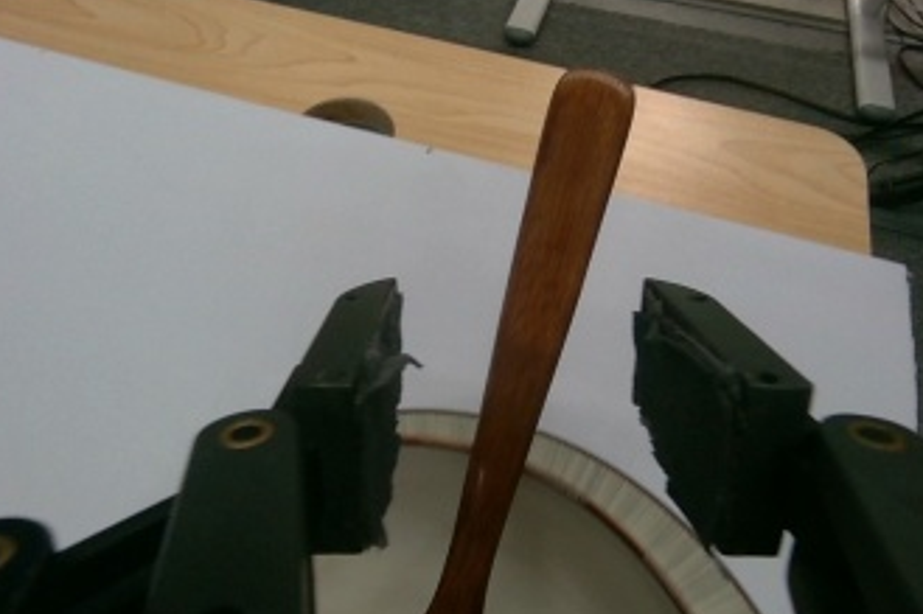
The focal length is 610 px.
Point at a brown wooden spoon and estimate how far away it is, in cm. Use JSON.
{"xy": [590, 113], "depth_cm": 11.4}
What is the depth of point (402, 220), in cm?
24.6
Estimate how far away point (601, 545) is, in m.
0.11
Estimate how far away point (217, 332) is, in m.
0.22
